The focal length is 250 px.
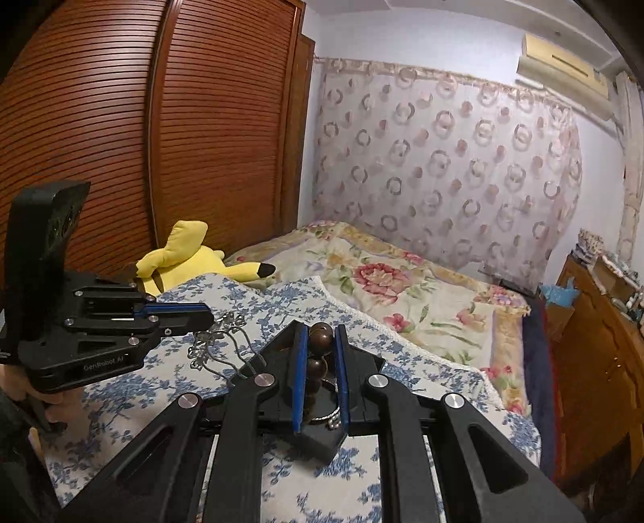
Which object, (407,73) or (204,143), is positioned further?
(407,73)

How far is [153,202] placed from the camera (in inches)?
27.82

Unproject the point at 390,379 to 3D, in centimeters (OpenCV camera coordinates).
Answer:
(2.5, 3.8, 7.9)

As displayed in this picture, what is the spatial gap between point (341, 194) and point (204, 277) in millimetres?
1854

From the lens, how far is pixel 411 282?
1.08m

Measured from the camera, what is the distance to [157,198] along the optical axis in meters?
0.72

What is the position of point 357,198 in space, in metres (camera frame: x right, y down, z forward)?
(0.315, -0.630, 2.079)

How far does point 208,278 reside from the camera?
475mm

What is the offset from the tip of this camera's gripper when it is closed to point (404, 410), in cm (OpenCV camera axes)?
(2.4, 0.6, -6.6)

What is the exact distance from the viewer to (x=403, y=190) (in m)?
1.84

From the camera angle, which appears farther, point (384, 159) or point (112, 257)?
point (384, 159)

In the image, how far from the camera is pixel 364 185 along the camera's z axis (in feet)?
6.55

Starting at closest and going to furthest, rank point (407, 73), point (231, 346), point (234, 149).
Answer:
point (231, 346) → point (234, 149) → point (407, 73)

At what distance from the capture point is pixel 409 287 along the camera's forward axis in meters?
1.05

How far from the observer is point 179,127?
2.208ft

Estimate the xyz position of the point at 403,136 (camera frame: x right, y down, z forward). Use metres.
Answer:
(0.647, -1.054, 1.664)

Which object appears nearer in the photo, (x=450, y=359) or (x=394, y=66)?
(x=450, y=359)

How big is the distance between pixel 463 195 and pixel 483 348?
1.32 metres

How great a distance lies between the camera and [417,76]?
4.509ft

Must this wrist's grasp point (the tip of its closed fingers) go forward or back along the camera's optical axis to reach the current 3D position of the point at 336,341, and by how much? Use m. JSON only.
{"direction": "back", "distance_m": 0.022}

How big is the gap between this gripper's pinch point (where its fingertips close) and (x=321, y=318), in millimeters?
606

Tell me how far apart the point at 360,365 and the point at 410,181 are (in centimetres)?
197.4

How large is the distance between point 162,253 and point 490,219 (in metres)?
2.01

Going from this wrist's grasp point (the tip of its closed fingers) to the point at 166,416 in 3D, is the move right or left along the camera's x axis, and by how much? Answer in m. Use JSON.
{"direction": "left", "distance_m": 0.048}

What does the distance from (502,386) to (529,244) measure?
145.7cm

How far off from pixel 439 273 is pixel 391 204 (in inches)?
37.62

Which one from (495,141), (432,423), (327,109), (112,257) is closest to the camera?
(432,423)
